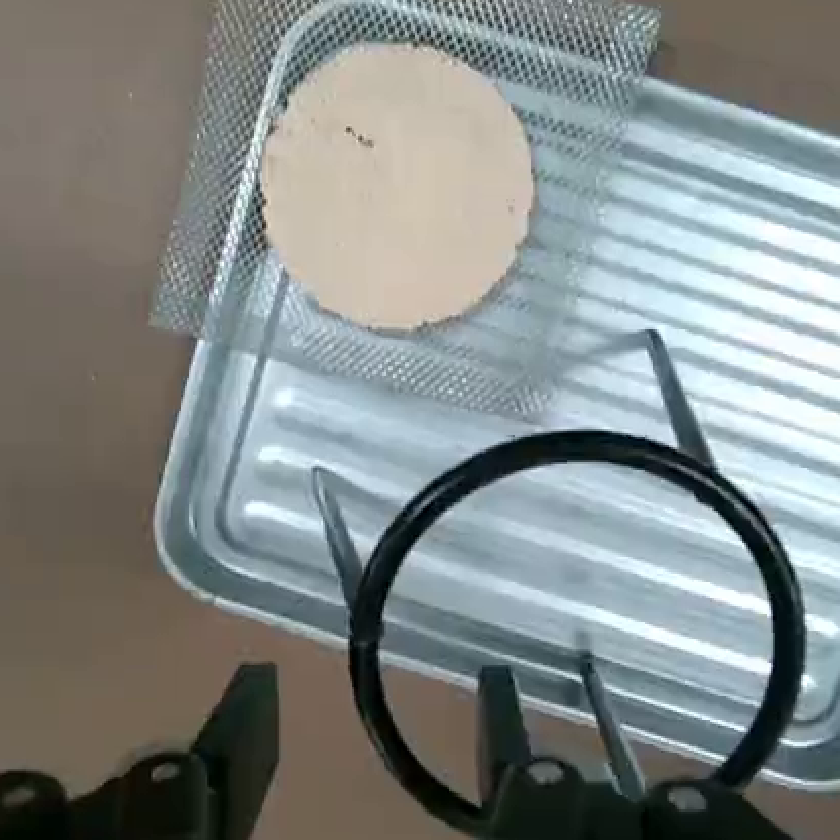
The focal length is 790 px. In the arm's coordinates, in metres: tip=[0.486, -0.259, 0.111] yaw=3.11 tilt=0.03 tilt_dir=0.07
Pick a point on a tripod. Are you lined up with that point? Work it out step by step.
Tripod: pixel (578, 623)
Where the gripper would land: (378, 704)
Offset right in the picture ≈ 0.056 m
Offset up in the picture ≈ -0.023 m, ignoring height (the point only appears above the landing spot because of the viewpoint)
Picture right, in the arm's axes = (cos(yaw), sin(yaw)) = (cos(3.11), sin(3.11)) = (-1.000, 0.032)
Picture up, in the arm's axes = (-sin(yaw), cos(yaw)) = (-0.032, -1.000)
Move = offset right × picture right + offset up × picture up = 0.056 × (-1.000, 0.032) + (-0.023) × (-0.032, -1.000) = (-0.055, 0.025) m
New position = tip + move = (0.486, -0.259) + (-0.055, 0.025) = (0.431, -0.234) m
Length of the move = √((-0.055)² + 0.025²) = 0.060 m
Lined up (within 0.02 m)? 0.060 ≥ 0.02, so no
